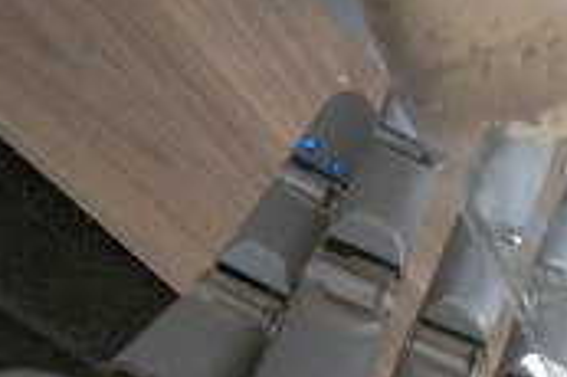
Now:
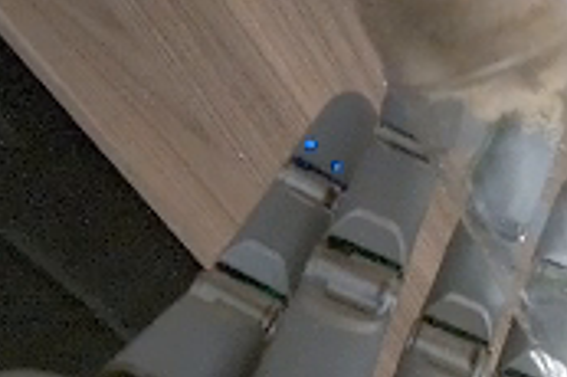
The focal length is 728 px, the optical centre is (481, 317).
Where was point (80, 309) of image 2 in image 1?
[47, 346]
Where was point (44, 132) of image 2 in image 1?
out of view
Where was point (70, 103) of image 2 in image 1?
[13, 137]
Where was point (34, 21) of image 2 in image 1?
out of view
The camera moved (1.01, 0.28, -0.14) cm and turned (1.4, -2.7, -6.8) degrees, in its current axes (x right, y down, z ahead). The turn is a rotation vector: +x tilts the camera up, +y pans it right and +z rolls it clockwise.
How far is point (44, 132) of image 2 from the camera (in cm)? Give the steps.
Same point in image 1: out of view, so can't triangulate
Depth ≈ 51.3 cm
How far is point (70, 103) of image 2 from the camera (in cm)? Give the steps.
Same point in image 1: (13, 137)
Lens distortion: small, but non-square pixels can throw off triangulation
Depth ≈ 51.1 cm
